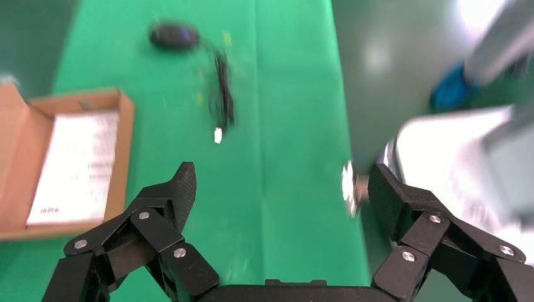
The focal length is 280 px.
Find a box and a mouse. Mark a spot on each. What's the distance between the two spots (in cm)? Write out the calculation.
Box: pixel (26, 119), depth ≈ 46.5 cm
Mouse: pixel (173, 36), depth ≈ 55.4 cm
Offset in the image plane ≈ 28.6 cm
Depth offset = 55.4 - 46.5 = 8.9 cm
Straight-line distance = √(offset in the image plane² + depth offset²) = √(28.6² + 8.9²) = 30.0 cm
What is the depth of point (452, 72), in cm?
48.5
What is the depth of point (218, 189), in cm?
44.9
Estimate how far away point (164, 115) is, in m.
0.51
